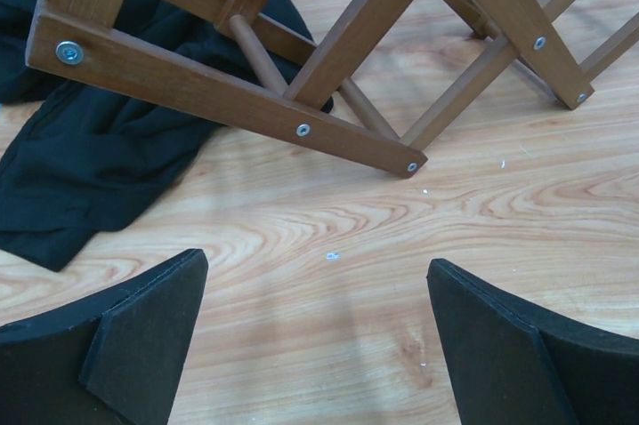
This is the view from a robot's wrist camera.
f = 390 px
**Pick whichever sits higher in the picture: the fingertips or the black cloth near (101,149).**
the black cloth near (101,149)

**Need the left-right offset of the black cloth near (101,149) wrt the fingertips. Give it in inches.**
6 in left

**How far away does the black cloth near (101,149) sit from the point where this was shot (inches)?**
10 in

